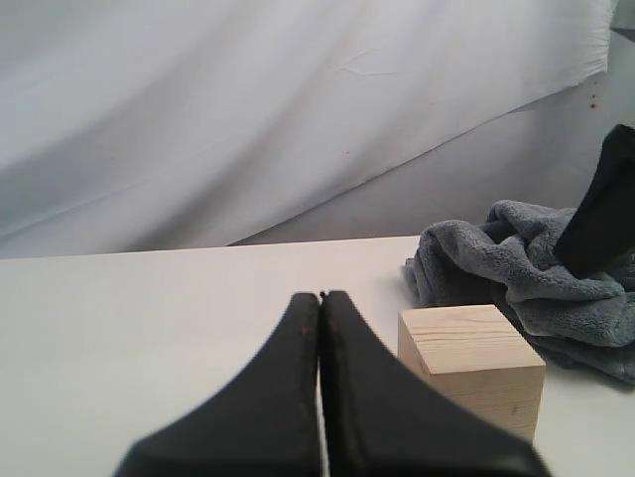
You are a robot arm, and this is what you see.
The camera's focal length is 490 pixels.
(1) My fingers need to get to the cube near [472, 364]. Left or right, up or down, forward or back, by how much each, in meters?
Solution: 0.08 right, 0.08 down, 0.10 forward
